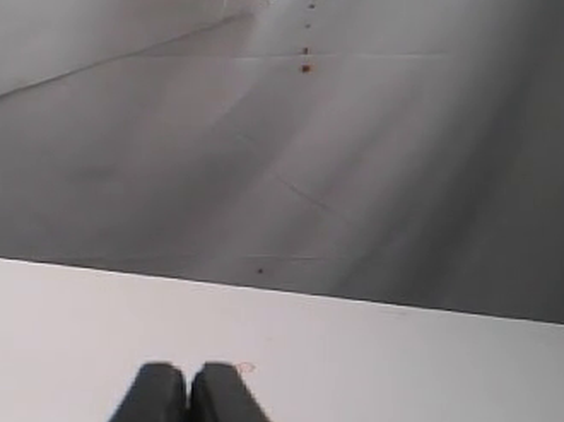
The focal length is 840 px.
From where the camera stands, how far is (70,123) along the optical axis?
973mm

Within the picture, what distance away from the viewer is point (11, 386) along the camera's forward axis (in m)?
0.529

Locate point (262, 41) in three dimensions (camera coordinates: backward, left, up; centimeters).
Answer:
(-98.5, 2.3, 19.6)

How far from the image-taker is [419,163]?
106.7 cm

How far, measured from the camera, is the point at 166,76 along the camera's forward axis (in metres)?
0.977

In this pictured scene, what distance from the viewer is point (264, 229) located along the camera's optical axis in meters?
1.066

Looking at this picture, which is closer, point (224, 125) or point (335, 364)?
point (335, 364)

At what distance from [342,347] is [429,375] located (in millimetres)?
66

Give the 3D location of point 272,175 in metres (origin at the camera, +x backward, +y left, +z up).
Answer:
(-1.043, 0.012, 0.044)

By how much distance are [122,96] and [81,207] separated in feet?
0.482

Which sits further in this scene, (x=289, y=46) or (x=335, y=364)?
(x=289, y=46)

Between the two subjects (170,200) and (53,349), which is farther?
(170,200)

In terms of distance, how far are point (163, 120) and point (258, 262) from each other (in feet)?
0.733

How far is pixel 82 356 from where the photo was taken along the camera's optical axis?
1.898ft

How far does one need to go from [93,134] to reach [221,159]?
0.158 m

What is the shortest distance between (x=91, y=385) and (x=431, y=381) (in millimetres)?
247

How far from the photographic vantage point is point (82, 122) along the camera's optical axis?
38.40 inches

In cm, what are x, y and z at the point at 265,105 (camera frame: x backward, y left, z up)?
(-101.0, 2.0, 12.6)

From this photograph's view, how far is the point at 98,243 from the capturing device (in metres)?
1.030

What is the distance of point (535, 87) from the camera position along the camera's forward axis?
1.056 meters

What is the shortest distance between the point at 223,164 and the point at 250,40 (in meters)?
0.152
